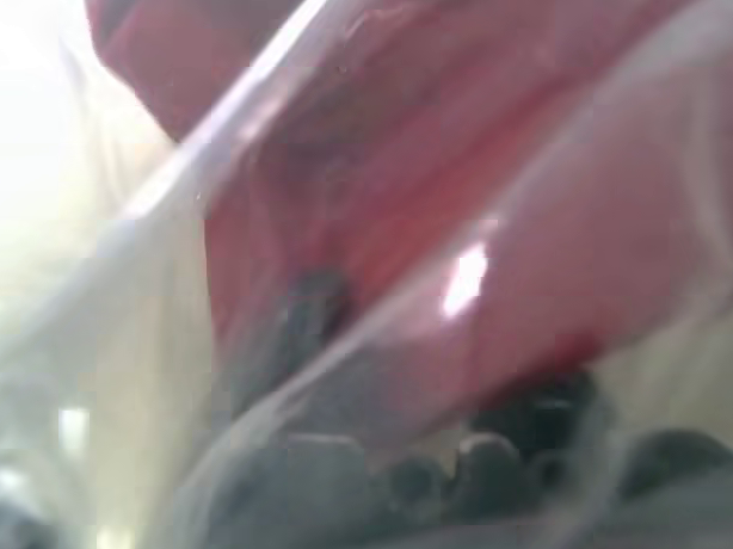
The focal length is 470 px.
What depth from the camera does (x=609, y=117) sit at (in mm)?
139

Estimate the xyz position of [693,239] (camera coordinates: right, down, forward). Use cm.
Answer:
(5.7, -0.6, 8.2)

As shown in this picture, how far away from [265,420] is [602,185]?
0.302ft

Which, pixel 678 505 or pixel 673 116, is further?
pixel 673 116

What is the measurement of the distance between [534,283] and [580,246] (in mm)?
14

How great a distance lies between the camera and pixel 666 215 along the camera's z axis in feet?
0.29

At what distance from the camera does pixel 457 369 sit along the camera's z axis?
8.6 centimetres

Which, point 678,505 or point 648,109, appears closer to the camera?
point 678,505

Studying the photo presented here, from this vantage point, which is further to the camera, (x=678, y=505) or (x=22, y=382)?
(x=22, y=382)

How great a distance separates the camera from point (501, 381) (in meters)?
0.08

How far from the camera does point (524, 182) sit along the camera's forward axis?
0.440 feet

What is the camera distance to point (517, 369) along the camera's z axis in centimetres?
8.8

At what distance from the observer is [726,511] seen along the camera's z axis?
0.05 m

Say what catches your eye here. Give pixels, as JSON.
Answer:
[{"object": "cap", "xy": [460, 170]}]

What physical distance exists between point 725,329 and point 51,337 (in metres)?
0.18

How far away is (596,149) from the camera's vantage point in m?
0.13

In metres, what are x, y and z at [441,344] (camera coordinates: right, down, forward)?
(0.015, 0.014, 0.092)
